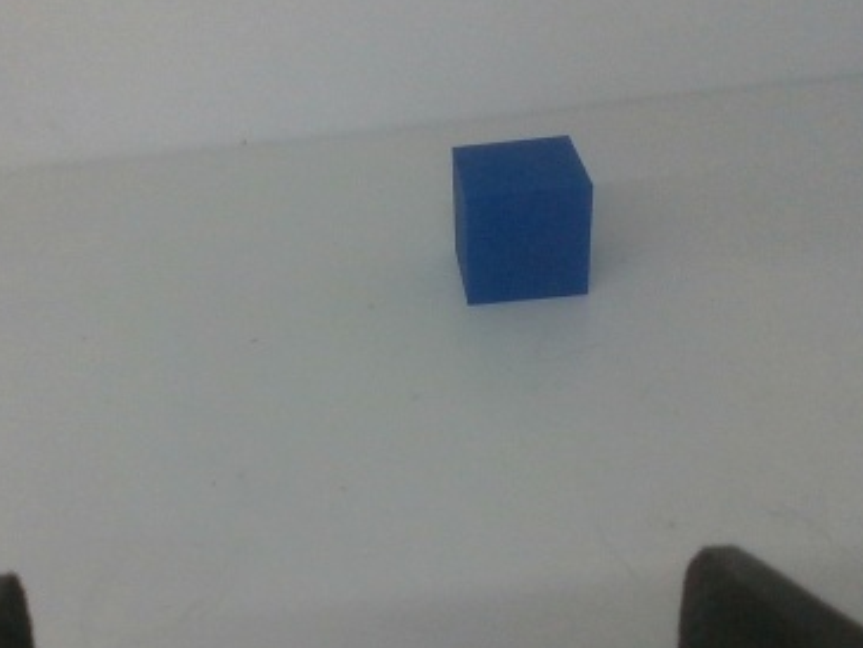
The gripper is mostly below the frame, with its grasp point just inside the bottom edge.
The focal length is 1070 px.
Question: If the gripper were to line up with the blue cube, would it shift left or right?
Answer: right

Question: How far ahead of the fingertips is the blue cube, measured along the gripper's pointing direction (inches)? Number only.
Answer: 12.7

